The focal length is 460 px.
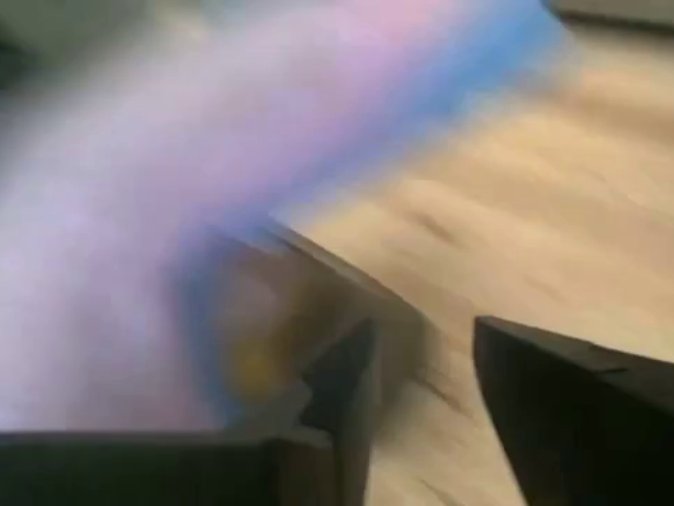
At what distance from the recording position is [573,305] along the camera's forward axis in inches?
14.15

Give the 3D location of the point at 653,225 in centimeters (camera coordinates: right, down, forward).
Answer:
(25.4, -2.2, 34.0)

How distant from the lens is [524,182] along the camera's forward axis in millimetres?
407

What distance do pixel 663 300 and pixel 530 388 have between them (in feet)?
1.117

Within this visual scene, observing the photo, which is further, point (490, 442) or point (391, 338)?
point (391, 338)

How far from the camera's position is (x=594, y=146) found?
0.379 m

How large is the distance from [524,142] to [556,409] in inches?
15.94

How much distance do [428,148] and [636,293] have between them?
24.1 centimetres

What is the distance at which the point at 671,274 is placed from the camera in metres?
0.325

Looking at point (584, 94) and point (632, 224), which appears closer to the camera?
point (632, 224)

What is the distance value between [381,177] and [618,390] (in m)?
0.450

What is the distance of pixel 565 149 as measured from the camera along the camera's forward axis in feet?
1.290

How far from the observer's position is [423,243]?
448mm

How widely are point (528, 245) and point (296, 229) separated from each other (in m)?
0.264

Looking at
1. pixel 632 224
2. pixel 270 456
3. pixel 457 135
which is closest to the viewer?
pixel 270 456

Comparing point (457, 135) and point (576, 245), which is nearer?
point (576, 245)

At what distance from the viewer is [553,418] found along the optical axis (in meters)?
0.059

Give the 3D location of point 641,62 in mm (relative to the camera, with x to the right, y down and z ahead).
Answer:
(268, -168, 373)

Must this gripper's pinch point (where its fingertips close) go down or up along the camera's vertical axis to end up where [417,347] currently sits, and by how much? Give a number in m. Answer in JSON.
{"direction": "down", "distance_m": 0.070}

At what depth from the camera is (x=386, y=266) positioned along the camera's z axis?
46.5 cm

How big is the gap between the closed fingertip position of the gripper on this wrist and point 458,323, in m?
0.318

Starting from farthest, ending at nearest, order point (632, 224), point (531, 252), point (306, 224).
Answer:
1. point (306, 224)
2. point (531, 252)
3. point (632, 224)

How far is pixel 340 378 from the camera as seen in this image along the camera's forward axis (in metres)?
0.074

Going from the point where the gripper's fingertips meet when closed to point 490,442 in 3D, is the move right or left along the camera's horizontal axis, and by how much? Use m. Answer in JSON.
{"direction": "right", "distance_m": 0.108}

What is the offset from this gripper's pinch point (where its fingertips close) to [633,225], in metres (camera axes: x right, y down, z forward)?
(0.221, -0.042, 0.240)

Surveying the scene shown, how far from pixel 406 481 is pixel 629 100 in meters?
0.390

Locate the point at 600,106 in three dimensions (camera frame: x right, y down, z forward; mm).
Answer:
(236, -132, 385)
